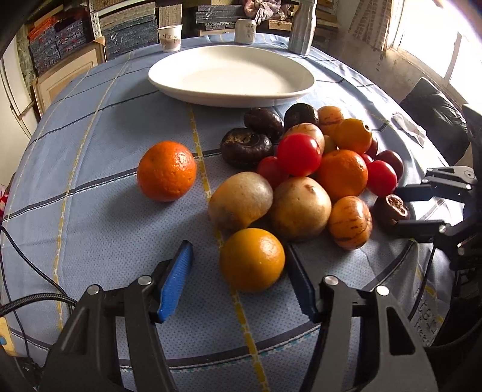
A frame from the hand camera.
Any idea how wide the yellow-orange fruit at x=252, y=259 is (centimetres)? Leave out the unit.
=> 3.6
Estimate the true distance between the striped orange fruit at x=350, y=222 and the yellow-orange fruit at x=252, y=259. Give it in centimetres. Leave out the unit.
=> 6.8
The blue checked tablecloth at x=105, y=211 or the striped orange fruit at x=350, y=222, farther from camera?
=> blue checked tablecloth
